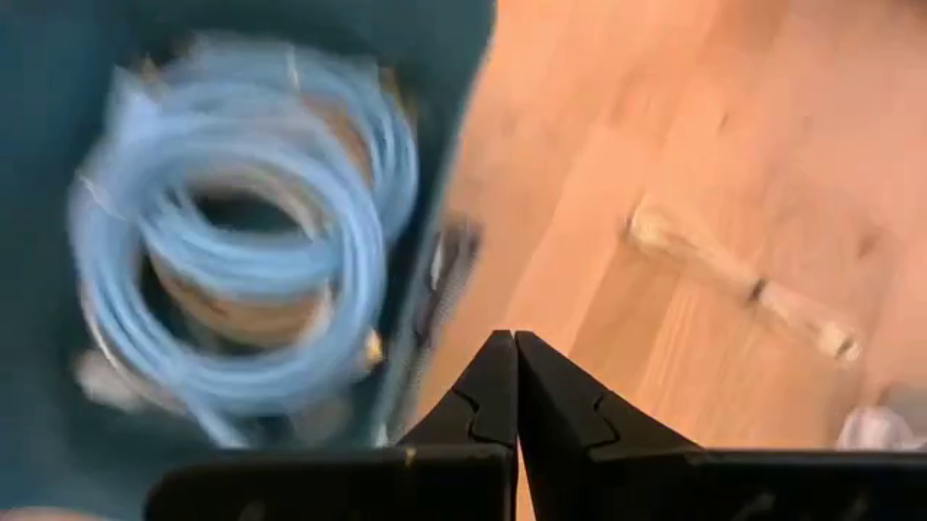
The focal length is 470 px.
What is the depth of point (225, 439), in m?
0.239
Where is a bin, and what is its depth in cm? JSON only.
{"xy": [63, 431], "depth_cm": 24.3}
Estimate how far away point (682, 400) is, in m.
0.297
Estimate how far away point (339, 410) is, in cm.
26.8
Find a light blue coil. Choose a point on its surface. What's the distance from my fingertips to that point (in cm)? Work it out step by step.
Where the fingertips would meet: pixel (510, 347), depth ~ 11.0 cm
Light blue coil: pixel (236, 136), depth ~ 23.7 cm
Ahead = object depth - fingertip depth = 23.7 - 11.0 = 12.7 cm
Right of the fingertips ~ -12.8 cm
Down from the fingertips ~ -8.5 cm
Distance = sqrt(ahead**2 + right**2 + down**2) = sqrt(12.7**2 + (-12.8)**2 + (-8.5)**2) = 19.9 cm
